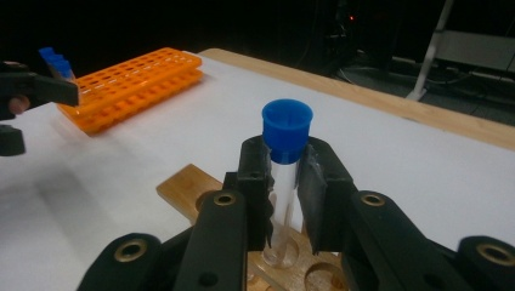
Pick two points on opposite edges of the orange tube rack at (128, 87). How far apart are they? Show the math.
Physical size: about 24.1 cm
Edges: (66, 116), (189, 55)
Size in the image = sqrt((189 - 66)^2 + (116 - 55)^2) = 137 px
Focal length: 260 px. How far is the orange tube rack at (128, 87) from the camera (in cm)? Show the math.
Depth = focal length * physical size / size in the image = 260 * 24.1 / 137 = 45.7 cm
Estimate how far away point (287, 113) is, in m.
0.079
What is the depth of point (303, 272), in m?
0.145
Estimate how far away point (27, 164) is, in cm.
36.6
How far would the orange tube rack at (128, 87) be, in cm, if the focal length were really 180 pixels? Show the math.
Depth = focal length * physical size / size in the image = 180 * 24.1 / 137 = 31.7 cm
